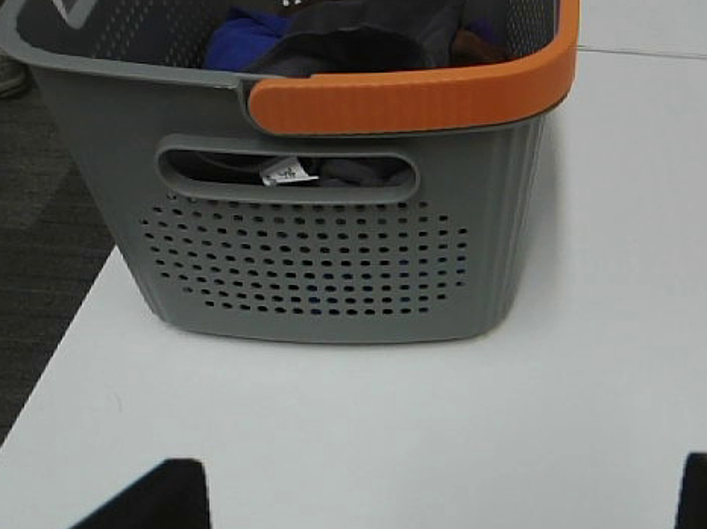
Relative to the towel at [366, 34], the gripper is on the right.
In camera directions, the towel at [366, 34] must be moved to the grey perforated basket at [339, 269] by 0.7 cm to the left, 15.3 cm down and 7.4 cm back.
